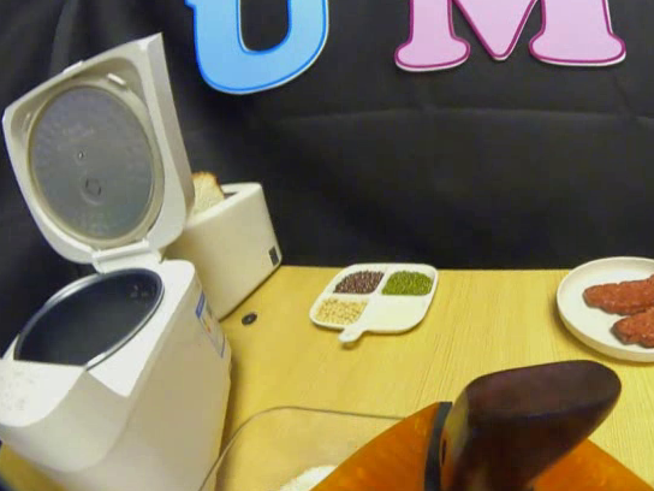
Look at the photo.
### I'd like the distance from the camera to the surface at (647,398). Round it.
approximately 0.23m

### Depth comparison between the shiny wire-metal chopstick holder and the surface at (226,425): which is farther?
no shiny wire-metal chopstick holder in this image

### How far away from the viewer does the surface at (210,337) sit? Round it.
approximately 0.37m

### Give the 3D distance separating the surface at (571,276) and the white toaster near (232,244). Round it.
approximately 0.48m

